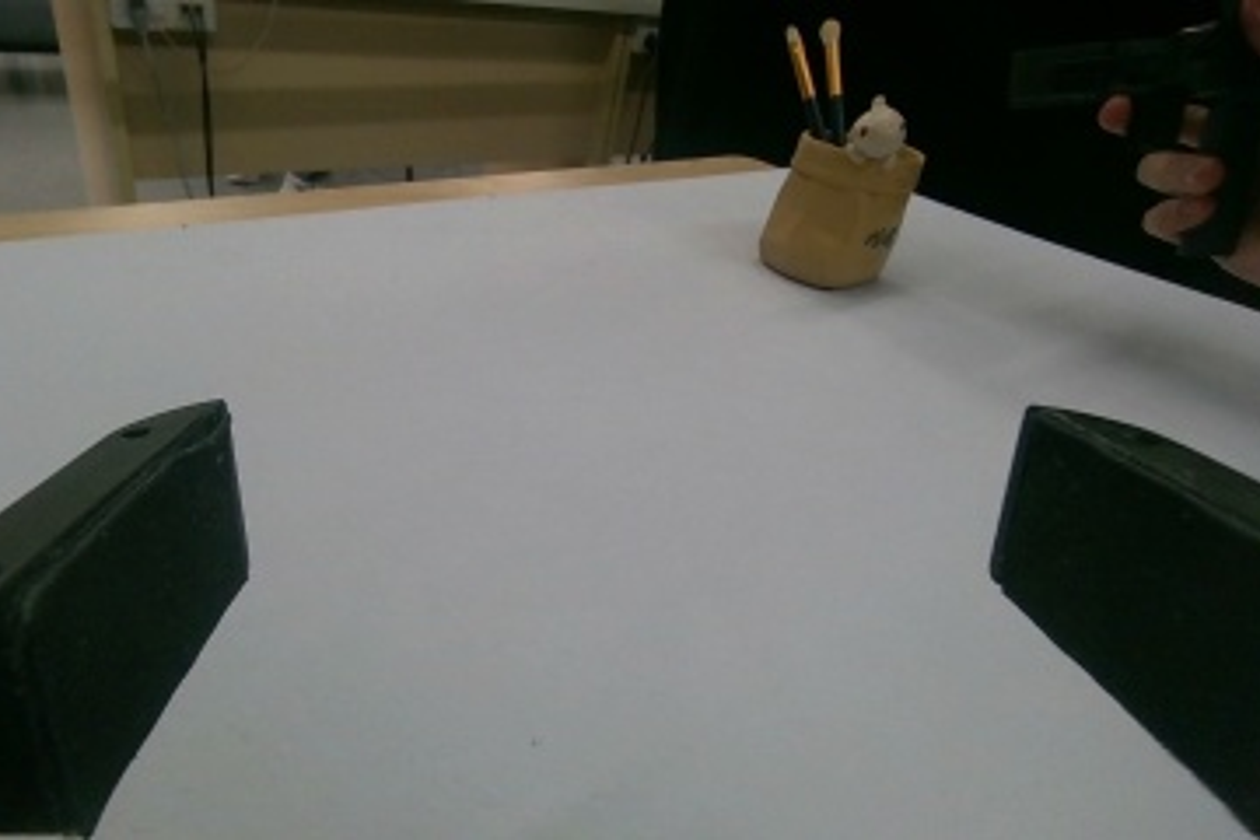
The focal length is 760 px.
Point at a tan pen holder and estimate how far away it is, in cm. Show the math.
Position in the image: (834, 218)
Opposite edges: (809, 285), (858, 162)
Apparent span = √((858 - 809)² + (285 - 162)²) = 132 px
Real span ≈ 7.2 cm
Depth = focal length × real span / apparent span = 760 × 7.2 / 132 = 41.5 cm
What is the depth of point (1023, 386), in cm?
37.8
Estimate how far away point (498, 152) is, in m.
1.885
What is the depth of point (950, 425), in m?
0.336
